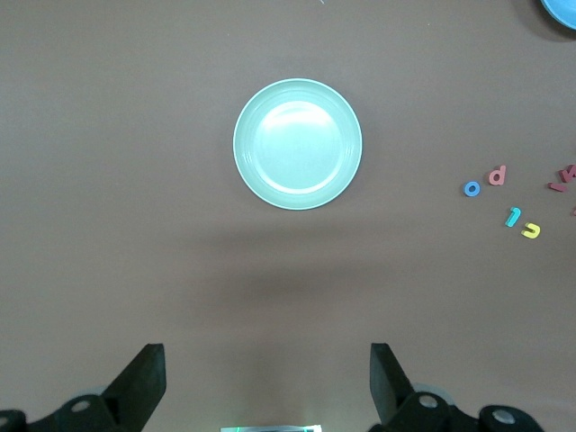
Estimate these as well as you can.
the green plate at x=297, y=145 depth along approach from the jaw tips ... 40 cm.
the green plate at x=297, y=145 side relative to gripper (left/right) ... Right.
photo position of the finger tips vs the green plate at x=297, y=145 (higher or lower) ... Lower.
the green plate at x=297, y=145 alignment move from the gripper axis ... 2 cm right, then 15 cm up.
